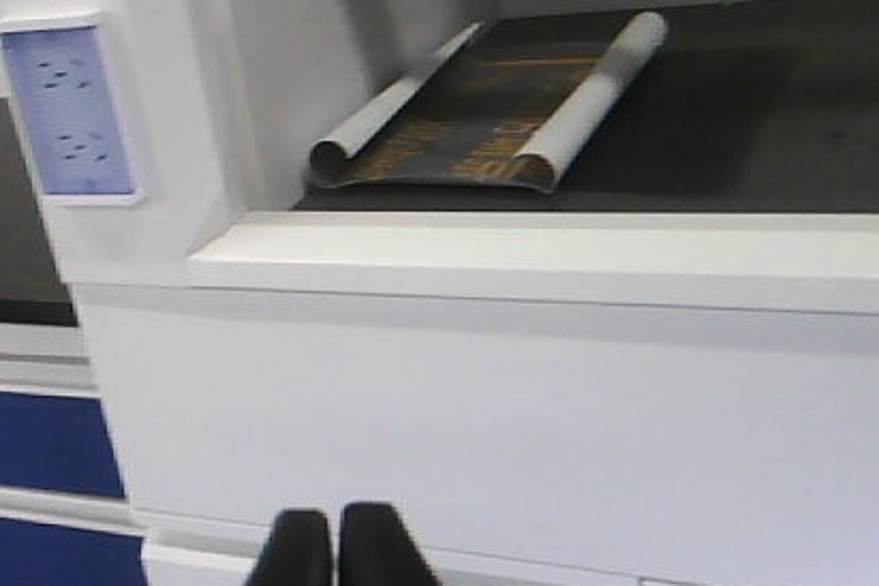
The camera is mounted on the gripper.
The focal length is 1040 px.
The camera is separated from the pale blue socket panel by 57.7 cm.
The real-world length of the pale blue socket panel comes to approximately 9.5 cm.
